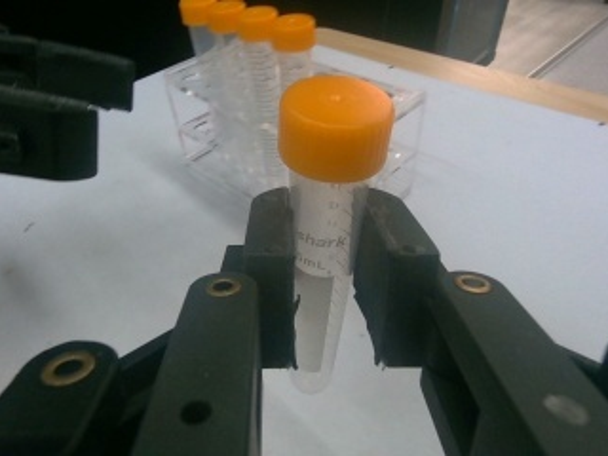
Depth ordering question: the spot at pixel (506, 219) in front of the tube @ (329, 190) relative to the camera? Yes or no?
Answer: no
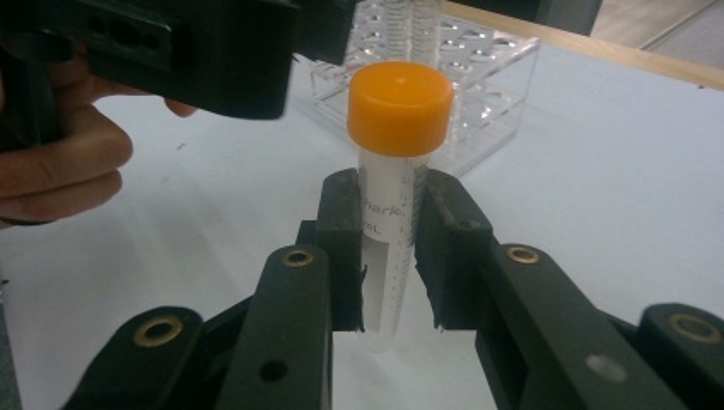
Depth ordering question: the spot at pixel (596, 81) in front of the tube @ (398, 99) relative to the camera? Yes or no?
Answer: no
